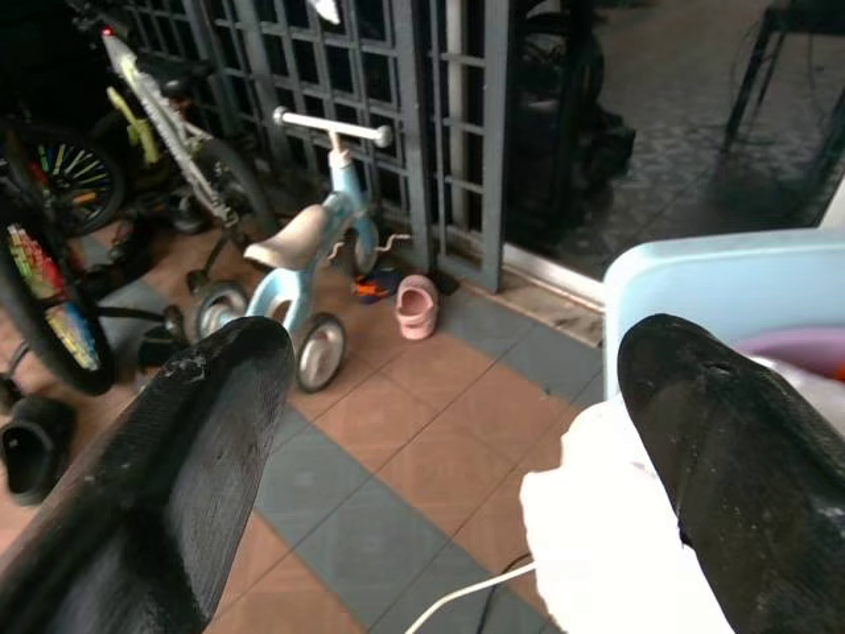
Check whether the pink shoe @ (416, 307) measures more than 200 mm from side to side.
Nope

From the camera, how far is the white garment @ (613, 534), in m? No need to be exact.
About 0.30 m

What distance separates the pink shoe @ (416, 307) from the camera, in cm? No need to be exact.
About 121 cm

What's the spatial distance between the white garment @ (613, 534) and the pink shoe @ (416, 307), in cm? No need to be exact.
About 94 cm

